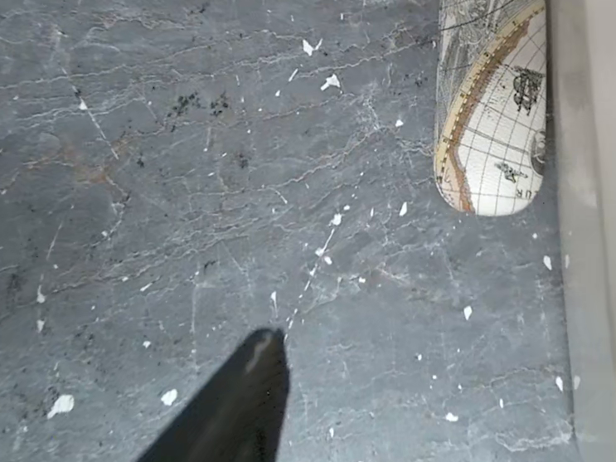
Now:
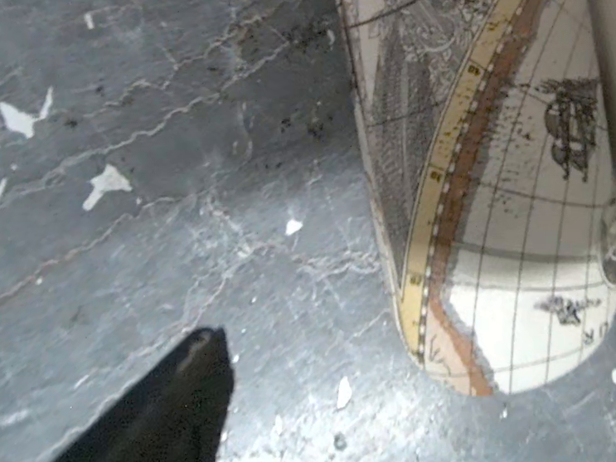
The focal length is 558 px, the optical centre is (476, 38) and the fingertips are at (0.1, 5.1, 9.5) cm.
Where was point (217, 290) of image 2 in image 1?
[361, 140]
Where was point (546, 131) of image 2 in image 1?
[513, 87]
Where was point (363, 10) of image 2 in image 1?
[447, 24]
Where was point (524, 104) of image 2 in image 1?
[505, 73]
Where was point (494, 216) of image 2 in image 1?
[483, 117]
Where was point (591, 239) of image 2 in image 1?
[526, 143]
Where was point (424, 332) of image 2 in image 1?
[444, 166]
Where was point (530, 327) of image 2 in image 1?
[490, 175]
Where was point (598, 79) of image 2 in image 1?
[543, 75]
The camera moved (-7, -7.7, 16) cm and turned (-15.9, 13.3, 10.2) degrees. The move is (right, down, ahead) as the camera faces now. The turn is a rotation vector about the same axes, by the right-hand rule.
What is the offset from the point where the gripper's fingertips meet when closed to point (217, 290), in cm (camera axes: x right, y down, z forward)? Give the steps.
Same point in image 1: (361, 140)
Lens distortion: small
Without the rotation = (361, 140) rotated by (15.9, -13.3, -10.2) degrees = (227, 18)
Disparity in y = 18 - 290 = -272 px
Pixels from centre = 18 - 38 = -20 px
Depth = (focal length · move down - pixels from centre · move ahead) / disparity = (558 · (-7.7) - (-20) · 16) / (-272) = (-4296.6 - (-320)) / (-272) = -3976.6 / (-272) = 14.6 cm
Right of the camera ≈ -6.8 cm
Down from the camera ≈ 6.1 cm
From the fingertips = (right, down, depth) - fingertips = (-6.8, 6.1, 14.6) - (0.1, 5.1, 9.5) = (-6.9, 1.0, 5.1) cm
Is that point where the fingertips would close? no
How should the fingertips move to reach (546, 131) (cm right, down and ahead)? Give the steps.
Same point in image 1: (513, 87)
Lens distortion: small
Without the rotation = (513, 87) rotated by (15.9, -13.3, -10.2) degrees = (376, -65)
Disparity in y = -65 - 131 = -196 px
Pixels from centre = -65 - 38 = -103 px
Depth = (focal length · move down - pixels from centre · move ahead) / disparity = (558 · (-7.7) - (-103) · 16) / (-196) = (-4296.6 - (-1648)) / (-196) = -2648.6 / (-196) = 13.5 cm
Right of the camera ≈ 1.7 cm
Down from the camera ≈ 2.1 cm
From the fingertips = (right, down, depth) - fingertips = (1.7, 2.1, 13.5) - (0.1, 5.1, 9.5) = (1.6, -3.0, 4.0) cm
Is that point where the fingertips would close? no
